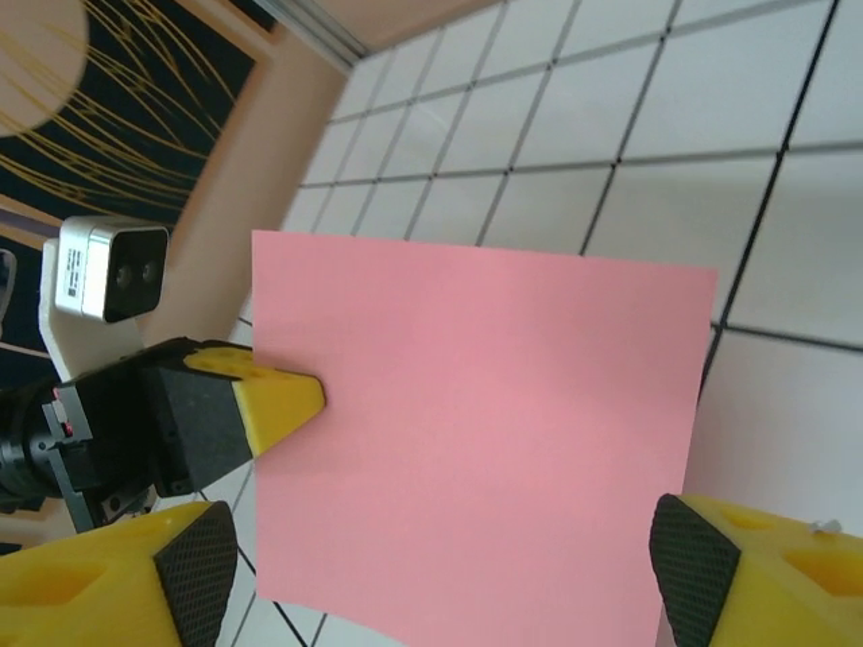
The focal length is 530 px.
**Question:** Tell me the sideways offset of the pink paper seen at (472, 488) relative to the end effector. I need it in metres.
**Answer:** 0.015 right

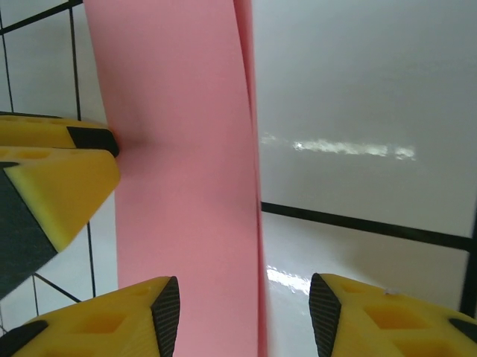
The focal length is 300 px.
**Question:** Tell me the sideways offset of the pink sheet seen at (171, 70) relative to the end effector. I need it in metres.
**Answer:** 0.033 left

